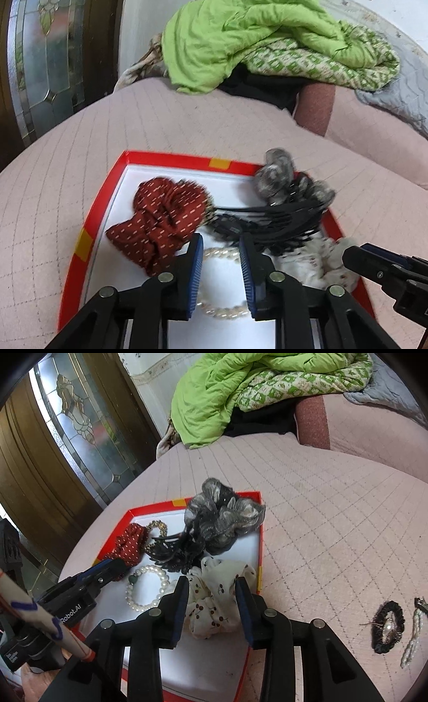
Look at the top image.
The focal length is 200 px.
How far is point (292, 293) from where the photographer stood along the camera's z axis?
0.198 ft

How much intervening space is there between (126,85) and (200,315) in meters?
0.70

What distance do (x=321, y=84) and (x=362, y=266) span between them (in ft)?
1.92

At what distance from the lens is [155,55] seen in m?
0.57

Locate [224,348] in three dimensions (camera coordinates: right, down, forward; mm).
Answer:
(6, 131, 106)

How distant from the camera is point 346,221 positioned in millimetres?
251

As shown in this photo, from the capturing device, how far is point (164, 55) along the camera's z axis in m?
0.52

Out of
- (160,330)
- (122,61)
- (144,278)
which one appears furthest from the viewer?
(122,61)

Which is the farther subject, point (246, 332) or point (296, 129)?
point (296, 129)

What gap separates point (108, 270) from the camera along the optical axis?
0.461 ft

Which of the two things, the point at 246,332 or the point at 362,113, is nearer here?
the point at 246,332

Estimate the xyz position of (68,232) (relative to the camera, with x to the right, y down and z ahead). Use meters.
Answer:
(-0.156, 0.058, 0.161)

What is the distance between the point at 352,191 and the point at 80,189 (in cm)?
46.0

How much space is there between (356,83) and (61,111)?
110.3 cm

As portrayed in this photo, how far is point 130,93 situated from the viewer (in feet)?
1.62

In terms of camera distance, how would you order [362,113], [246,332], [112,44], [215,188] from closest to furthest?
[246,332]
[215,188]
[362,113]
[112,44]

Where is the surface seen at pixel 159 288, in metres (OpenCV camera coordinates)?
(-0.022, 0.044, 0.066)

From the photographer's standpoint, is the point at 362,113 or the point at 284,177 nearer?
the point at 284,177

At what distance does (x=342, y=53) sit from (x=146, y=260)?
2.300 ft

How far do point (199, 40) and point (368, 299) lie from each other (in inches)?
25.31

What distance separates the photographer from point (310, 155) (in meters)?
0.39

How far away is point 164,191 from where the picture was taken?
182 millimetres

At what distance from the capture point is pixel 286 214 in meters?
0.17
